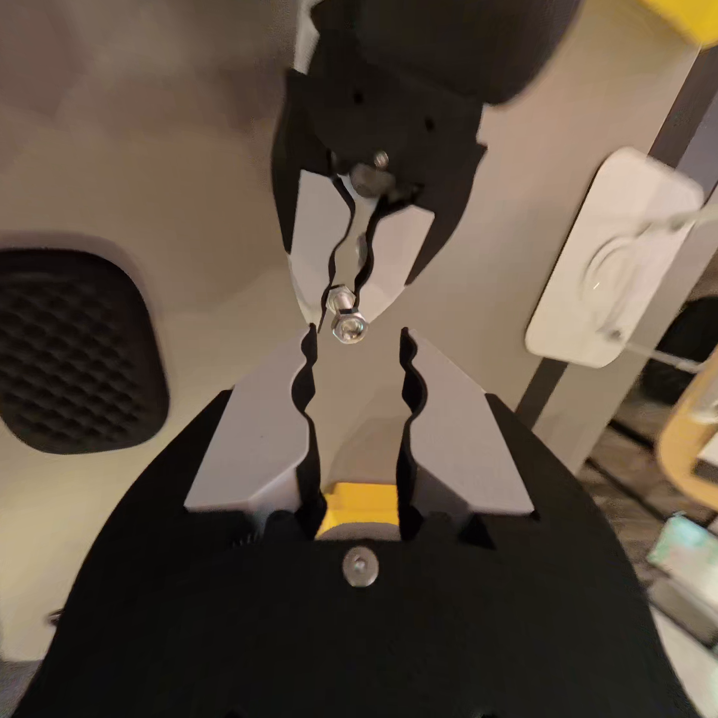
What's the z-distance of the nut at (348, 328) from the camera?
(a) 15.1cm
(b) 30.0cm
(a)
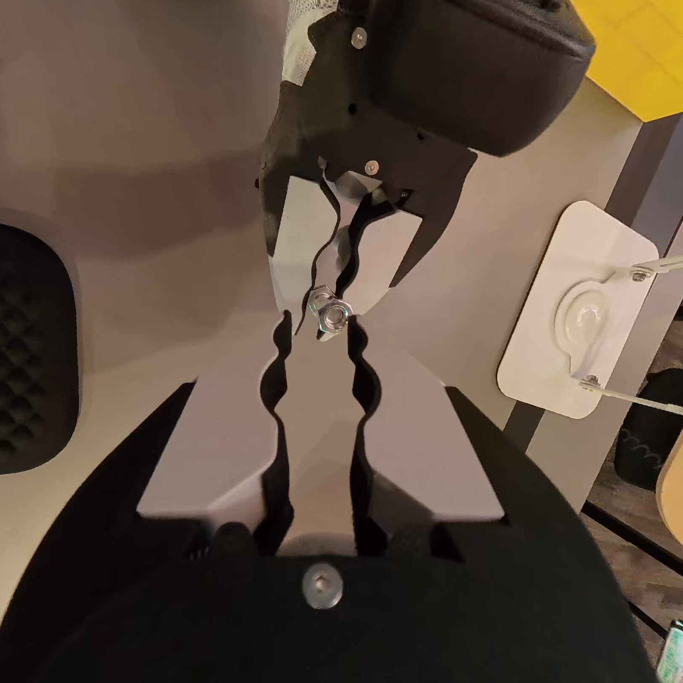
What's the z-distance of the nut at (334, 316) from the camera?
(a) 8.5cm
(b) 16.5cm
(b)
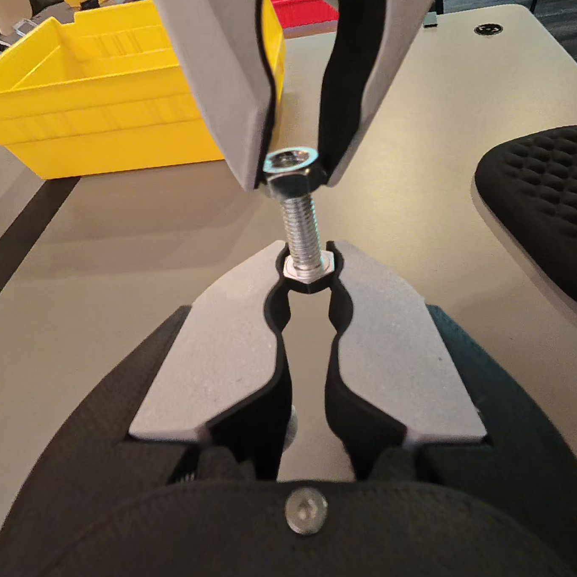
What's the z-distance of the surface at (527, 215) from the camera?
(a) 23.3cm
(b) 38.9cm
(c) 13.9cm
(a)
